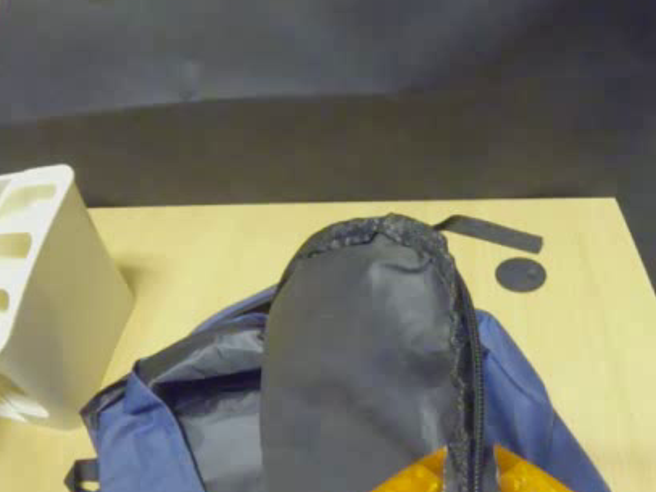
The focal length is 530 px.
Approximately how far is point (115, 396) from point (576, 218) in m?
0.589

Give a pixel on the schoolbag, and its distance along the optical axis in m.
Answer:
[144, 476], 0.417 m

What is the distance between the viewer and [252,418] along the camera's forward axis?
17.81 inches

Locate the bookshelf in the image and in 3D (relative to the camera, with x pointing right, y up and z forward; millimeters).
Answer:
(28, 284), at (-292, -36, 446)

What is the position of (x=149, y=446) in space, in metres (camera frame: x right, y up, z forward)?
(-0.176, -0.200, 0.439)

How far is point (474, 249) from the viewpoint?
612mm

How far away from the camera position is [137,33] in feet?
2.018

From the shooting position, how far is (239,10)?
1.851 feet

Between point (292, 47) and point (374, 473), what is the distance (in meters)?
0.547

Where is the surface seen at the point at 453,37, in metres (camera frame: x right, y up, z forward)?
(0.122, 0.253, 0.516)

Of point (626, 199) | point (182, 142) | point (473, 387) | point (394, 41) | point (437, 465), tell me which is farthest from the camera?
point (182, 142)

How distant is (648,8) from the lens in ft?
1.371

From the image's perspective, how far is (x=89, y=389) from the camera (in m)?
0.534

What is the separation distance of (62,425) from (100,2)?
0.576 m

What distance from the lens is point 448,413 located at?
0.473 feet

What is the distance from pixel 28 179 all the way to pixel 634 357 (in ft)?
2.260

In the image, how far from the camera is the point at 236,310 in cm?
57.9

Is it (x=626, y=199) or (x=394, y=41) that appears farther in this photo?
(x=626, y=199)

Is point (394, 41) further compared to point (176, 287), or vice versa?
point (176, 287)
